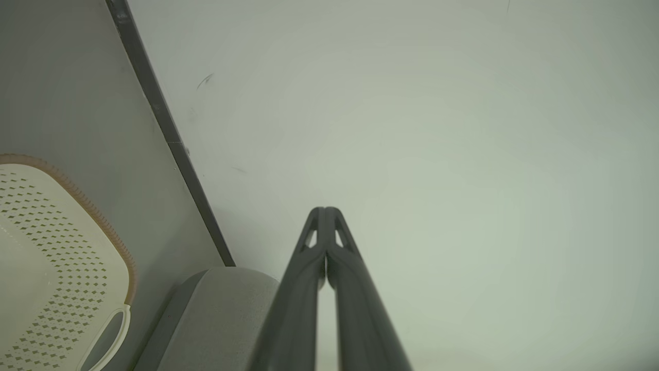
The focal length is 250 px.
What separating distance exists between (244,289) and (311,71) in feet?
2.005

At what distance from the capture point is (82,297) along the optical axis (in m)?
0.387

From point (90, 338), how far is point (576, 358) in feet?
7.139

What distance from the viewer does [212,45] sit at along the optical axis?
603mm

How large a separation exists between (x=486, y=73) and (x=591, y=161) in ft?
1.466

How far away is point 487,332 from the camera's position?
1216 millimetres

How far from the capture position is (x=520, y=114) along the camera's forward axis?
0.649 metres

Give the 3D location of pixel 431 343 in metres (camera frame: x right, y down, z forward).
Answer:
(0.535, 0.866, 1.306)

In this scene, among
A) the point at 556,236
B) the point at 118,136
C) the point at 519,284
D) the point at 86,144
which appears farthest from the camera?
the point at 519,284

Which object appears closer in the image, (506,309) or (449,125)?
(449,125)

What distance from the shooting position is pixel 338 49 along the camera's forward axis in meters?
0.599

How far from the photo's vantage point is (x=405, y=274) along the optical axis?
1.019m

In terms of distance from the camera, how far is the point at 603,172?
0.720 m

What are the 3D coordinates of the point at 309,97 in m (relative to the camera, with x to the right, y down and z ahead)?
(-0.055, -0.219, 0.664)

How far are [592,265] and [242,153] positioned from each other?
136.5 centimetres

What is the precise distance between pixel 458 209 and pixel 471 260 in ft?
0.887

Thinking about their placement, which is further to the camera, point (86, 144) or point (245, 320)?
point (245, 320)

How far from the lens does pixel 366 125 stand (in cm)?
69.8

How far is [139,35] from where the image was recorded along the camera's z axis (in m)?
0.593

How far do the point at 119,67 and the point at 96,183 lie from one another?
0.951ft

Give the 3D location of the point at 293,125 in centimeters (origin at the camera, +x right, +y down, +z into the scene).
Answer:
(-10.3, -15.3, 70.8)

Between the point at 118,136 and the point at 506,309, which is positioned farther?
the point at 506,309

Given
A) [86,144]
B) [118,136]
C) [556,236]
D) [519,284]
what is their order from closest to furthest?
[86,144] → [118,136] → [556,236] → [519,284]
